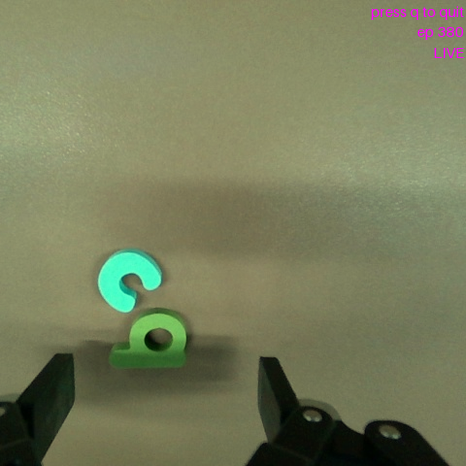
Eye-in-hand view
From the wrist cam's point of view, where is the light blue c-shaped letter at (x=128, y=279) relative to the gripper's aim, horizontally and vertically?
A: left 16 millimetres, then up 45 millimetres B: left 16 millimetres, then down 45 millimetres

A

